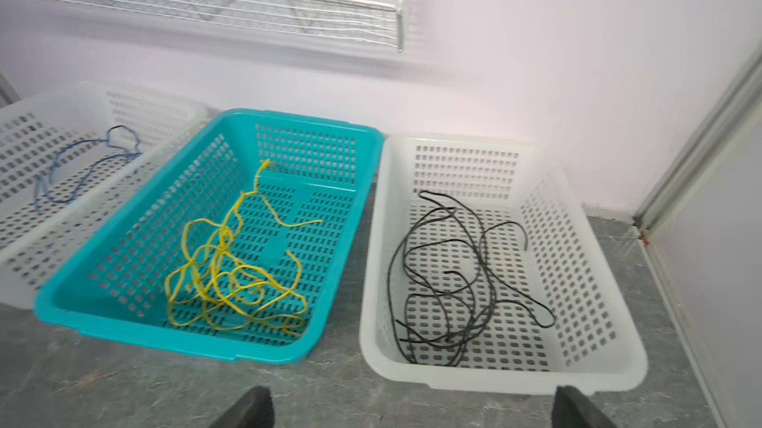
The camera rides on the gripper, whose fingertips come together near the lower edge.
side-to-side offset of the teal basket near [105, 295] from fingertips
I need it in inches.
=> left 12.4 inches
how far forward must the claw go to be level with the teal basket
I need it in inches.
=> about 8.4 inches
